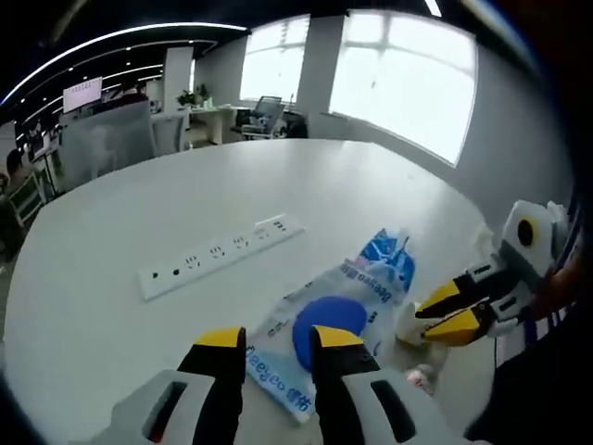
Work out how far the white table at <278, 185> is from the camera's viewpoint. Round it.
18 inches.
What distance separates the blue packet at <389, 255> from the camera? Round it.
The camera is 12 inches from the blue packet at <389, 255>.
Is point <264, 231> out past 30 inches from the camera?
nope
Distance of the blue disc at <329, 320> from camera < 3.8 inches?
nope
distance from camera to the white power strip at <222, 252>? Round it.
Roughly 11 inches.
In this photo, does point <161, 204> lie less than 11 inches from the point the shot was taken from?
nope
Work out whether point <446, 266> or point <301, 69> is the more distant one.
The farther one is point <301, 69>.
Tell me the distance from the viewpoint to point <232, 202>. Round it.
Around 16 inches.
